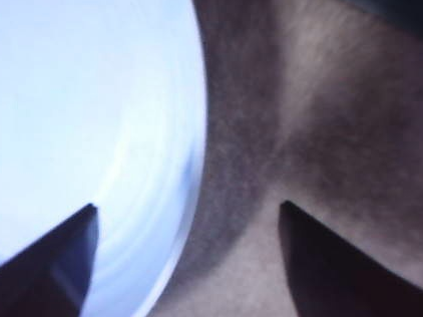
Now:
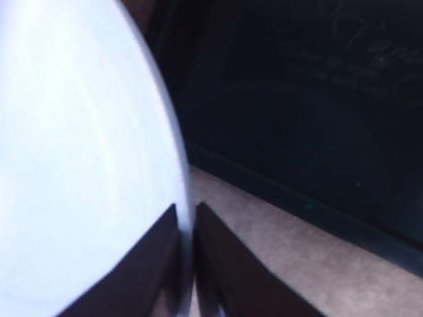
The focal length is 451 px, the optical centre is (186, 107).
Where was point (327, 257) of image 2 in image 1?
[320, 43]
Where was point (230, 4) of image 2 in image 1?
out of view
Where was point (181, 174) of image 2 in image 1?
moved
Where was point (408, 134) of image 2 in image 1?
out of view
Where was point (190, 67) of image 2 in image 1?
out of view
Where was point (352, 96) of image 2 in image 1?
out of view
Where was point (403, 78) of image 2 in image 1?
out of view
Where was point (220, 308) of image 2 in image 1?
on the gripper
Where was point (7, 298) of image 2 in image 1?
out of view
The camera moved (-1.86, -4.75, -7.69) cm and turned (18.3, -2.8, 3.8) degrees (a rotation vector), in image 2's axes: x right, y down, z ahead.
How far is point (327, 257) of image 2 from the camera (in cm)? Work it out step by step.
Same point in image 1: (320, 43)
Lens distortion: small
Without the rotation = (320, 43) rotated by (-18.3, 2.8, -3.8) degrees = (345, 179)
Shift in y = 179 - 257 = -78 px
Pixels from centre = 179 - 107 = 72 px
Depth = (focal length · move down - pixels from centre · move ahead) / shift = (451 · (-4.75) - 72 · (-7.69)) / (-78) = (-2142.25 - (-553.68)) / (-78) = -1588.57 / (-78) = 20.4 cm
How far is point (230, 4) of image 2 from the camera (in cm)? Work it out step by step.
Same point in image 1: out of view, so can't triangulate
Estimated depth ≈ 25.3 cm
